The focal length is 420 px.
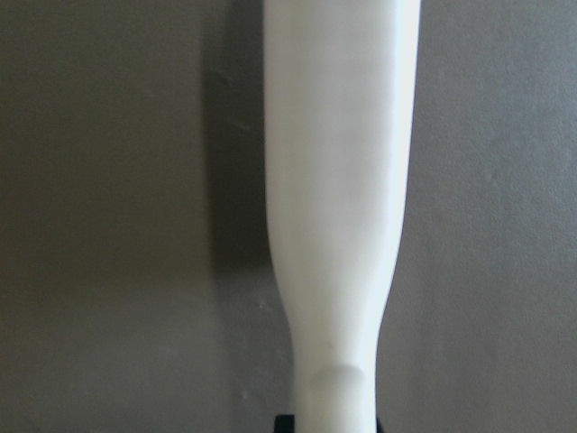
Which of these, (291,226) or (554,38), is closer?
(291,226)

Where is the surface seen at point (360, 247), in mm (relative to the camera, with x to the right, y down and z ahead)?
(22, 10, 130)

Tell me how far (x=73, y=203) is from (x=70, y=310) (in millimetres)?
44

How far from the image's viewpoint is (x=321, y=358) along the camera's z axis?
0.124 m

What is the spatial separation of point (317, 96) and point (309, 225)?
40 millimetres

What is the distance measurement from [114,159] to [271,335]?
97 mm

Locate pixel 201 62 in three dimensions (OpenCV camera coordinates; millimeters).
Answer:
(-35, -60, 164)

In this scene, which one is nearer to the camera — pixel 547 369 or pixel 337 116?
pixel 337 116

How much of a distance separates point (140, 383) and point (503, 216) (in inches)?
6.75

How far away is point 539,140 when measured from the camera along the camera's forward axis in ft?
0.585

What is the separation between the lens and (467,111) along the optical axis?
0.175 m

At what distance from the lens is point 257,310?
177mm

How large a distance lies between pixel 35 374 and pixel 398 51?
189 mm

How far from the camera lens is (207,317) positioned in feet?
0.576

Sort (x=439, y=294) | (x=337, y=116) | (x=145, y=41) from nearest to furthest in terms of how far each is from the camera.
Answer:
(x=337, y=116)
(x=145, y=41)
(x=439, y=294)

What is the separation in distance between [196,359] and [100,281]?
51 millimetres

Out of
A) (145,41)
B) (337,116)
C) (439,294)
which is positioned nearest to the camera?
(337,116)

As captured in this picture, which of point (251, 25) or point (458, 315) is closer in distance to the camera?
point (251, 25)

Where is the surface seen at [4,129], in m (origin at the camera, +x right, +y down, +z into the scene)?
(-0.111, -0.033, 0.162)

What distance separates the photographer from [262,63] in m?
0.166

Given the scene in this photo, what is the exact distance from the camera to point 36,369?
0.172 m

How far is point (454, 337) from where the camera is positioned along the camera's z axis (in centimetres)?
18.6

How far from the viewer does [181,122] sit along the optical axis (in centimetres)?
16.6
